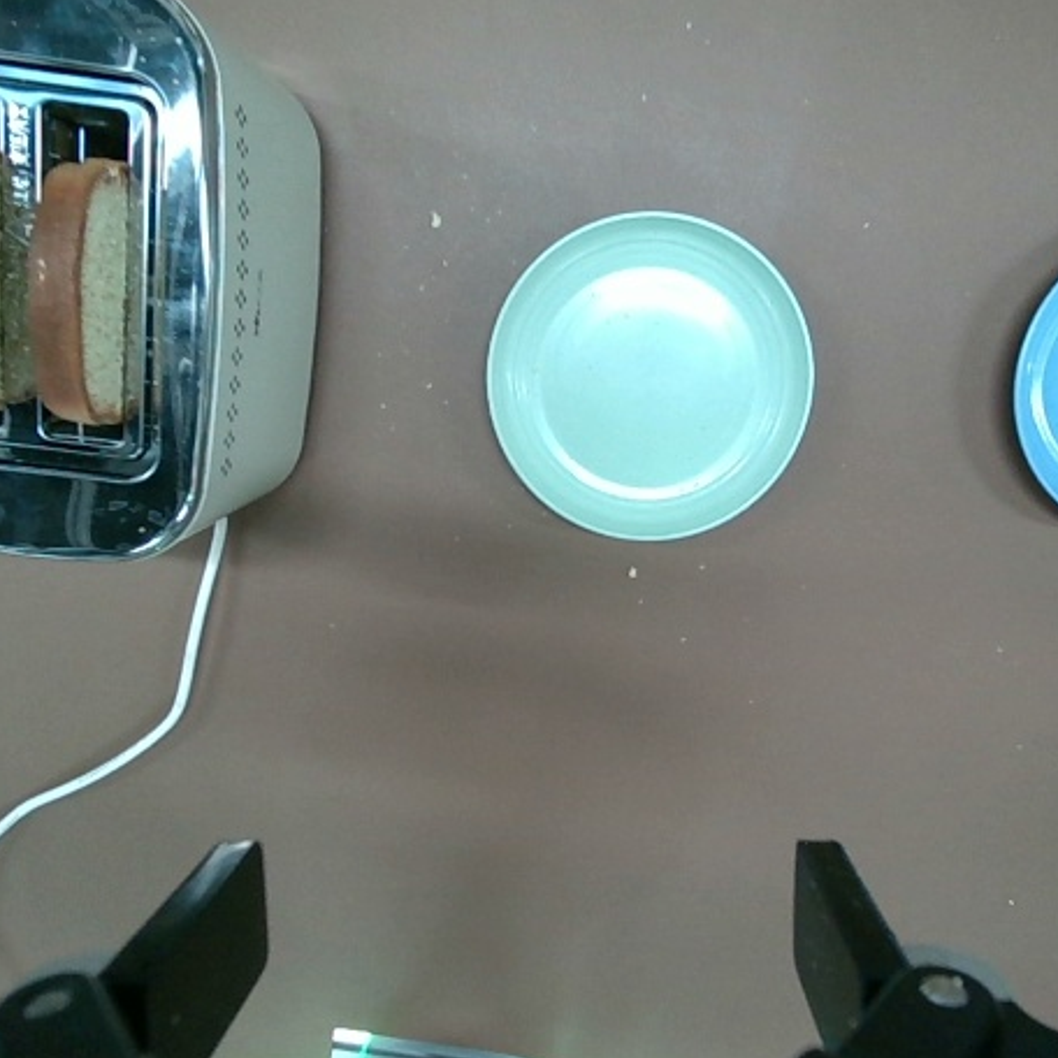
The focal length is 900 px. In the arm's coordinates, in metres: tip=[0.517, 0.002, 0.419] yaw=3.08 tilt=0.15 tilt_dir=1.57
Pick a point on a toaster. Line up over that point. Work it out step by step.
Toaster: at (256, 302)
Where the gripper would land: (567, 463)
Error right in the picture ≈ -0.147 m
Error up in the picture ≈ 0.102 m
Picture right, in the arm's axes = (cos(yaw), sin(yaw)) = (cos(3.08), sin(3.08)) = (-0.998, 0.062)
Picture up, in the arm's axes = (-sin(yaw), cos(yaw)) = (-0.062, -0.998)
Move = error right · picture right + error up · picture up = -0.147 · (-0.998, 0.062) + 0.102 · (-0.062, -0.998) = (0.140, -0.111) m
Target = tip + move = (0.517, 0.002) + (0.140, -0.111) = (0.657, -0.109) m
Distance to move = √(0.140² + (-0.111)²) = 0.179 m
Lined up before moving (within 0.02 m)? 0.179 ≥ 0.02, so no
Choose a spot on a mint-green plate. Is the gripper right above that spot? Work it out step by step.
Mint-green plate: at (650, 377)
Where the gripper would land: (567, 463)
Error right in the picture ≈ 0.053 m
Error up in the picture ≈ 0.053 m
Picture right, in the arm's axes = (cos(yaw), sin(yaw)) = (cos(3.08), sin(3.08)) = (-0.998, 0.062)
Picture up, in the arm's axes = (-sin(yaw), cos(yaw)) = (-0.062, -0.998)
Move = error right · picture right + error up · picture up = 0.053 · (-0.998, 0.062) + 0.053 · (-0.062, -0.998) = (-0.056, -0.050) m
Target = tip + move = (0.517, 0.002) + (-0.056, -0.050) = (0.461, -0.048) m
Distance to move = √((-0.056)² + (-0.050)²) = 0.075 m
Lined up (within 0.02 m)? 0.075 ≥ 0.02, so no
